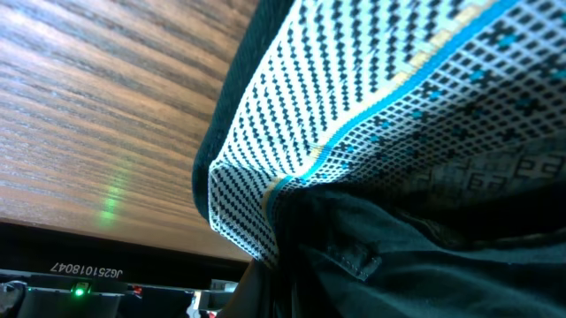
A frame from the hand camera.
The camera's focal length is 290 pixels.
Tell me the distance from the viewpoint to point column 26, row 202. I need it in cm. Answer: 13.7cm
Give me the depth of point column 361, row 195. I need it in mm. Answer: 94mm
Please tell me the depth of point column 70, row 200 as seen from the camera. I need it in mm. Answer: 127mm
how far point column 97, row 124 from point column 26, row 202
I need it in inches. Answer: 4.4in
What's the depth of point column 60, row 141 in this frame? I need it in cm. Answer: 7.6cm
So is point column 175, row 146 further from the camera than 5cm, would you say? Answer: yes
